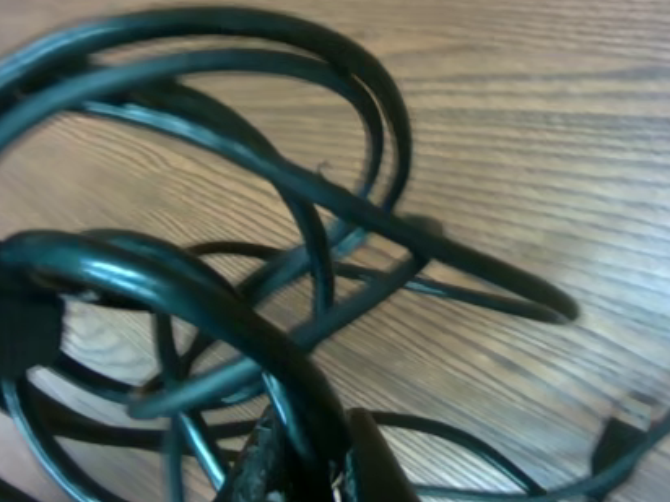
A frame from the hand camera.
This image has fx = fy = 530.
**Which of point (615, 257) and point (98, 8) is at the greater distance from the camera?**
Point (98, 8) sits farther back.

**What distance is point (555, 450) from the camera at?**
24.6 cm, roughly.

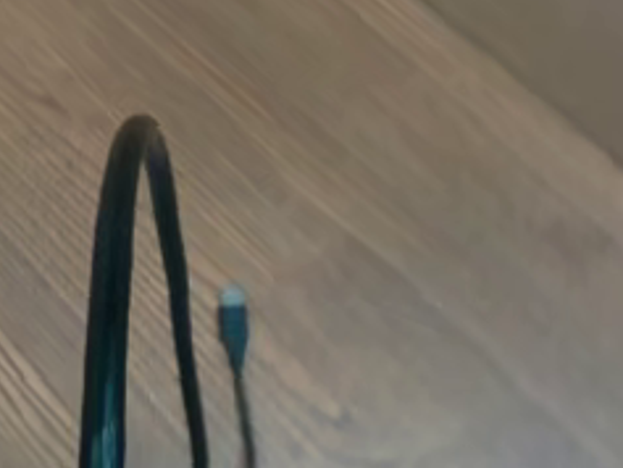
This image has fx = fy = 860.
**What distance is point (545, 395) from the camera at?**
53.3 cm, roughly.

